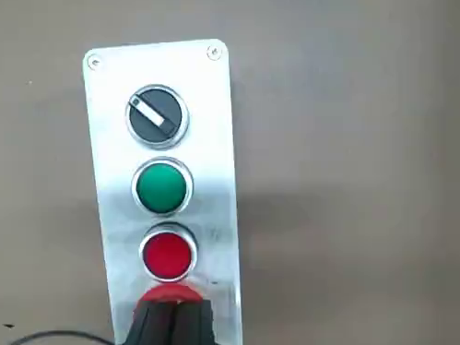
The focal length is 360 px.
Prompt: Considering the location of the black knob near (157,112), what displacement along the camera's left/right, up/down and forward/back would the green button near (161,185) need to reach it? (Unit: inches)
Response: Left by 0.1 inches, up by 1.3 inches, back by 0.3 inches

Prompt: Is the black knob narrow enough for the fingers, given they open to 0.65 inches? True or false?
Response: False

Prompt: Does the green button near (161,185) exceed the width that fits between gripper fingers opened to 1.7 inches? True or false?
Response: False

